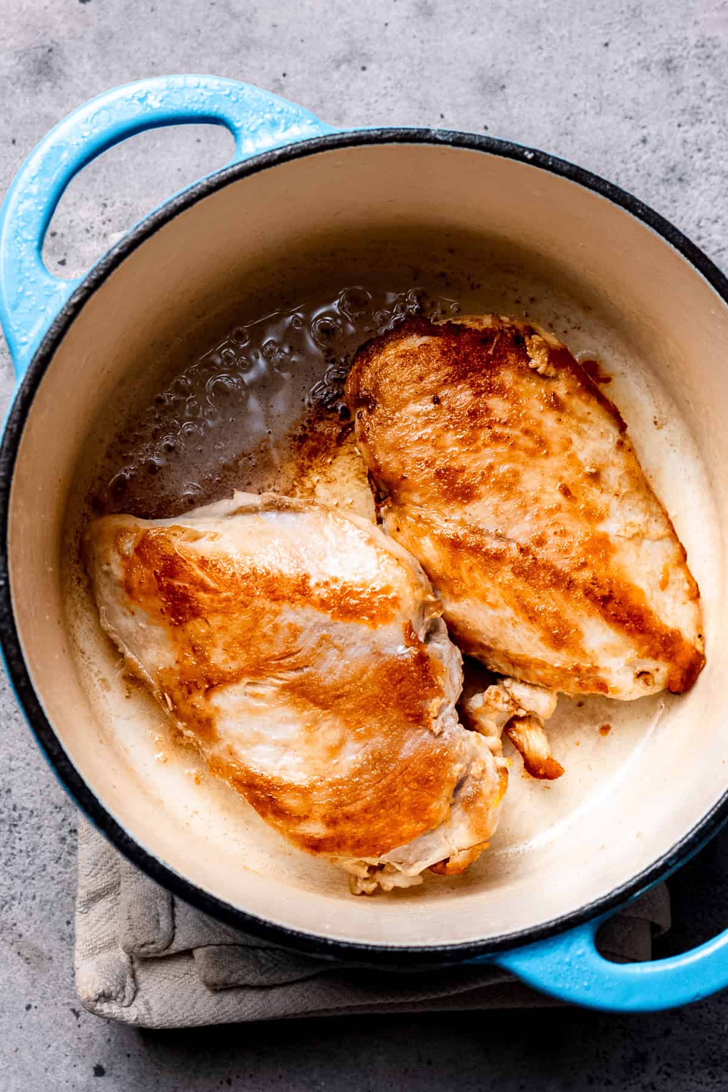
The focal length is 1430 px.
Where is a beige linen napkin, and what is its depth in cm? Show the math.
Position in the image: (255, 973)
Edge pixels: (76, 947), (647, 955)
Span in the image = √((647 − 76)² + (955 − 947)²) = 571 px
True span ≈ 21.9 cm
Distance from the camera = focal length × true span ÷ span in the image = 1430 × 21.9 ÷ 571 = 54.8 cm
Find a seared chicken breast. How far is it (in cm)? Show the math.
Position in the image: (304, 677)
Edge pixels: (131, 517), (478, 851)
Span in the image = √((478 − 131)² + (851 − 517)²) = 482 px
True span ≈ 17.0 cm
Distance from the camera = focal length × true span ÷ span in the image = 1430 × 17.0 ÷ 482 = 50.4 cm
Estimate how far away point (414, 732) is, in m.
0.506
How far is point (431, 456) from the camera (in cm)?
52.0
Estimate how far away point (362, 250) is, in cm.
57.0
